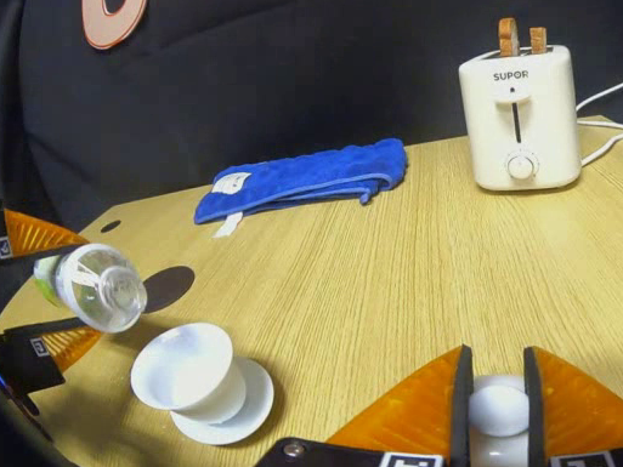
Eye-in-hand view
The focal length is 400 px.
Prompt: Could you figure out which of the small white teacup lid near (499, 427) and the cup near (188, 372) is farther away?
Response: The cup is the more distant one.

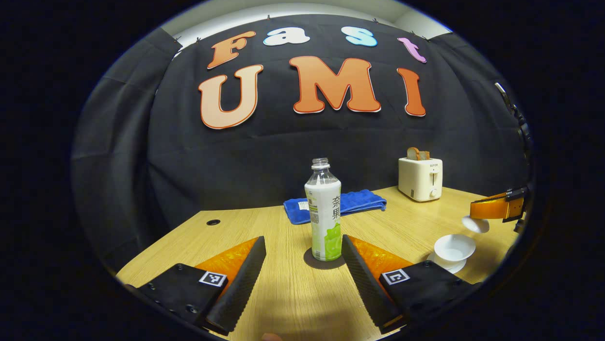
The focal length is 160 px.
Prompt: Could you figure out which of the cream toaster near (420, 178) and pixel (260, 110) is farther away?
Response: Pixel (260, 110) is the more distant one.

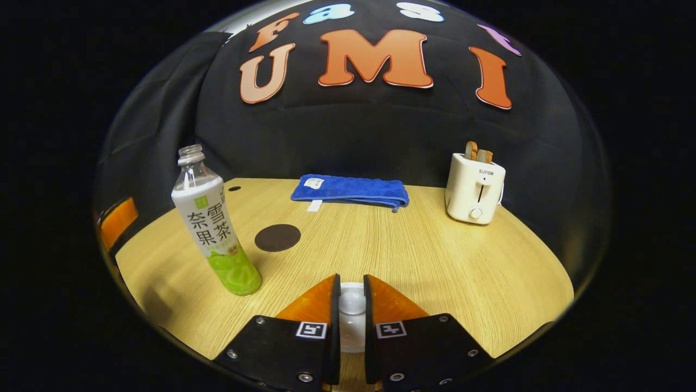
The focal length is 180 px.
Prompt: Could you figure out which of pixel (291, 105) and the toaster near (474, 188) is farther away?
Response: Pixel (291, 105) is the more distant one.

